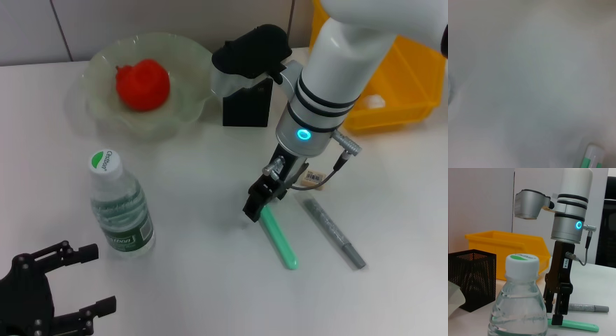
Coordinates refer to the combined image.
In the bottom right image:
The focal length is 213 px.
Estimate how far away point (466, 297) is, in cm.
42.6
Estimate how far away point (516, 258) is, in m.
0.202
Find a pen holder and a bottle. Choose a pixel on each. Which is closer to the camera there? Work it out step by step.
Pen holder: at (472, 273), depth: about 41.8 cm
Bottle: at (519, 308), depth: about 20.0 cm
Comparison: 20.0 < 41.8
Closer: bottle
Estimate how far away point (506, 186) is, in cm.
88.4
